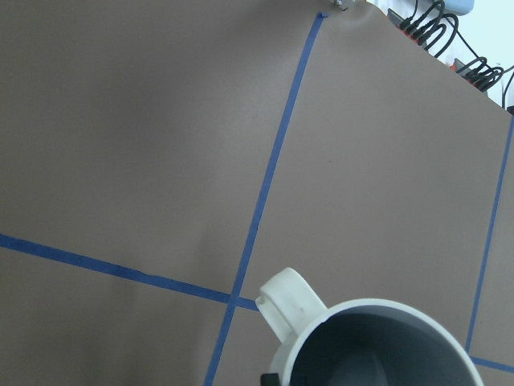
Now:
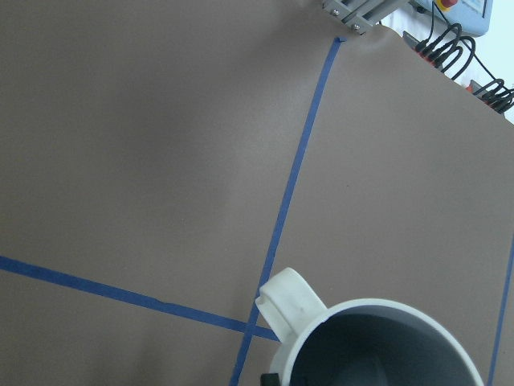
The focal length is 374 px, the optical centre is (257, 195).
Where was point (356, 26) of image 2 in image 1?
[339, 2]
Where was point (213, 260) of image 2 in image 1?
[196, 234]
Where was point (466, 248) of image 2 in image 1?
[444, 223]
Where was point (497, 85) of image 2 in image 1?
[480, 63]
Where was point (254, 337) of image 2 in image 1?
[237, 308]
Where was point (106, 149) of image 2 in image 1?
[87, 124]
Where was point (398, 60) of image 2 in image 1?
[381, 37]
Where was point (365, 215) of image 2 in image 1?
[347, 190]
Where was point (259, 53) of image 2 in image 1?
[240, 28]
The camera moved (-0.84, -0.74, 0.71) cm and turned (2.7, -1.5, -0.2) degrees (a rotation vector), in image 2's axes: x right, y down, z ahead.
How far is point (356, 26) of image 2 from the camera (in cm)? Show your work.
In image 1: (339, 2)
Lens distortion: small
Without the rotation = (339, 2) rotated by (-2.7, 1.5, 0.2) degrees = (348, 23)
Parallax in x = 348 − 356 = -8 px, too small to triangulate
Estimated depth ≈ 45.1 cm
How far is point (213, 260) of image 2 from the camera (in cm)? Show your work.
In image 1: (196, 234)
Lens distortion: small
Without the rotation = (196, 234) rotated by (-2.7, 1.5, 0.2) degrees = (206, 252)
Parallax in y = 252 − 260 = -8 px, too small to triangulate
Estimated depth ≈ 37.1 cm
